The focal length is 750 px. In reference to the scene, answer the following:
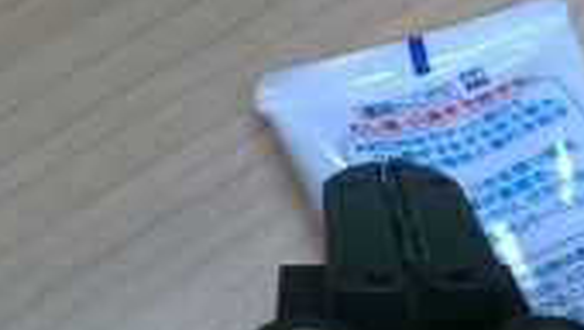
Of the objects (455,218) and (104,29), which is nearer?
(455,218)

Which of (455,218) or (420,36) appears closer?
(455,218)

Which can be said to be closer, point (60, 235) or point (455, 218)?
point (455, 218)

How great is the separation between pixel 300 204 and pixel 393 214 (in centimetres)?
4.2

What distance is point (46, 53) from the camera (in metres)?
0.14

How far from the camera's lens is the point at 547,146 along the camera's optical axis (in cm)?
11.6

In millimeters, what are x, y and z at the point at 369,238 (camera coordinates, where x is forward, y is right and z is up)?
(86, 9, -9)

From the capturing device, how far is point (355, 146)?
12.1 centimetres

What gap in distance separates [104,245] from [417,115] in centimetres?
5.8

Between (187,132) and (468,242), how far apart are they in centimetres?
6.9

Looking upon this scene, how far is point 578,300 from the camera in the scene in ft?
0.32

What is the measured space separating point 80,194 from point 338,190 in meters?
0.06

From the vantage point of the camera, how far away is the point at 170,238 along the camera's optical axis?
13.1 cm

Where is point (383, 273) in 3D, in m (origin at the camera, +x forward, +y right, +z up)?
(0.080, 0.010, -0.012)

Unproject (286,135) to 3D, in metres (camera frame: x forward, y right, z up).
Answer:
(0.135, -0.001, 0.005)

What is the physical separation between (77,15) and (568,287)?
104 mm

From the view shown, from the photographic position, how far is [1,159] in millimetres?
136

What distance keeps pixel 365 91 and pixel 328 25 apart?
0.087ft

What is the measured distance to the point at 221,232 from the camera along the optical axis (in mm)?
132

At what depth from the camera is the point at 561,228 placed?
0.350ft

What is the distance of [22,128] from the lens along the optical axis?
0.14 metres
